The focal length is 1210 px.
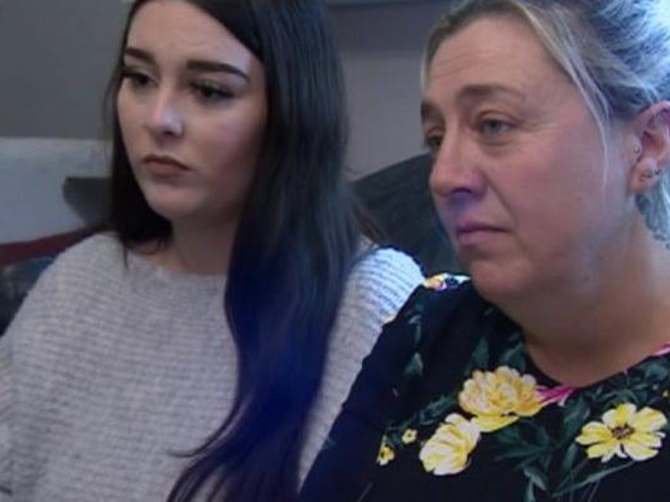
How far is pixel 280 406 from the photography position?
1.16 meters

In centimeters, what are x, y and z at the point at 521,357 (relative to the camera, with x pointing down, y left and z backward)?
(9, -15, -100)

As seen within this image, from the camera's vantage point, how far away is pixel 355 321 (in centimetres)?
121

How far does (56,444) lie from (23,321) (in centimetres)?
15

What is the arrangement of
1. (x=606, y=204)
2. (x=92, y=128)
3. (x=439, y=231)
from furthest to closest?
(x=92, y=128), (x=439, y=231), (x=606, y=204)

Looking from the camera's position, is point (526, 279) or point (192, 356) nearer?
point (526, 279)

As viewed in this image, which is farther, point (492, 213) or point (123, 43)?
point (123, 43)

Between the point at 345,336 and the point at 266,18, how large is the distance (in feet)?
1.08

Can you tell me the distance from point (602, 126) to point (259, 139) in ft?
1.42

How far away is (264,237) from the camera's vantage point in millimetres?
1230

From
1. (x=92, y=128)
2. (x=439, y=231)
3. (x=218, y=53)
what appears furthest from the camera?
(x=92, y=128)

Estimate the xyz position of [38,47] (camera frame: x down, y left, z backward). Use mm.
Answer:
(-611, 888, -3645)

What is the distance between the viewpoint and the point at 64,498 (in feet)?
3.97

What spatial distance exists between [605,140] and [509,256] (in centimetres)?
11

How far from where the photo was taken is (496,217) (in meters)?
0.91

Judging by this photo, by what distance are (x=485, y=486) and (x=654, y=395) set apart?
0.15 meters

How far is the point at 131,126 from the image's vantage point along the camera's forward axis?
122cm

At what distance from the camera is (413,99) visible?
242cm

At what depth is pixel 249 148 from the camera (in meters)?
1.22

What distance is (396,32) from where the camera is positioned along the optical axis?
8.04 feet

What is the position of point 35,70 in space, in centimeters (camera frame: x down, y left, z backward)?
(-55, 90, -367)

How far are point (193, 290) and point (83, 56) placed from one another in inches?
91.8

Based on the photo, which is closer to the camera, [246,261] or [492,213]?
[492,213]
